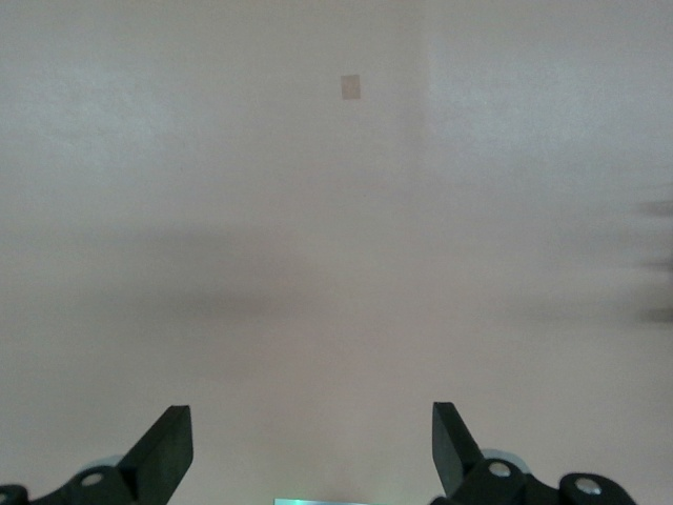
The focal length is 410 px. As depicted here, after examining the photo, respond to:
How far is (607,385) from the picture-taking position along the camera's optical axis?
60.7cm

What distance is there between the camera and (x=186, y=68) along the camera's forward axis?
52.7cm

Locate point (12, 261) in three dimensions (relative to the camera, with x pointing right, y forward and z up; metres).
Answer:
(-0.478, 0.589, -0.006)

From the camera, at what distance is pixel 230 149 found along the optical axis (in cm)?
54.8

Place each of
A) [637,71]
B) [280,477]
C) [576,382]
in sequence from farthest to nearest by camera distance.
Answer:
[280,477] → [576,382] → [637,71]

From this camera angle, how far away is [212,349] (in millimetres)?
612

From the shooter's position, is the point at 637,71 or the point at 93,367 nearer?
the point at 637,71

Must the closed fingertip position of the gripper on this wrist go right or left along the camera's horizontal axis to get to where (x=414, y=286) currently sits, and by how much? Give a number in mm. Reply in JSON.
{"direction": "right", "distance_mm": 117}

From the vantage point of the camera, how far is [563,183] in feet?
1.789

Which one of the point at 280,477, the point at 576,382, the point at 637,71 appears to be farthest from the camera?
the point at 280,477

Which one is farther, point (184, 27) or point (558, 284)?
point (558, 284)

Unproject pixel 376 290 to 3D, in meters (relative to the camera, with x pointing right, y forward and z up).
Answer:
(0.053, 0.585, -0.048)

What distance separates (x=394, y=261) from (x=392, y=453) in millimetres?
313

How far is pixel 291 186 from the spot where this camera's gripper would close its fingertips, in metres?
0.426

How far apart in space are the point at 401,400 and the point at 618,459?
0.357 metres

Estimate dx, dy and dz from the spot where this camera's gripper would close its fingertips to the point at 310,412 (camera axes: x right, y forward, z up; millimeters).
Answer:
(-35, 466, -179)

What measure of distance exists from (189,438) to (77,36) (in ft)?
1.916

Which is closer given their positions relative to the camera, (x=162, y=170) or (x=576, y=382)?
(x=162, y=170)

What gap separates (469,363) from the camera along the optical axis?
60.6cm

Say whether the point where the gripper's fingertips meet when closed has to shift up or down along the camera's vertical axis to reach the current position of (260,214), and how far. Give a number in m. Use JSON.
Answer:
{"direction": "up", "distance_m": 0.122}

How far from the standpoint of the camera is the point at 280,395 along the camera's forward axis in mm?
625

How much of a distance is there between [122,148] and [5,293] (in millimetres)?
288

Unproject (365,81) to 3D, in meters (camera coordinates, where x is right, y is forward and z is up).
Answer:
(0.033, 0.524, 0.227)

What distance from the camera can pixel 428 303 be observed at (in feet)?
1.926

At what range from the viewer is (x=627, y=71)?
20.20 inches

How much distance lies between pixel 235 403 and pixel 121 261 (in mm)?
272

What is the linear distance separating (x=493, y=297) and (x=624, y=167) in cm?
24.2
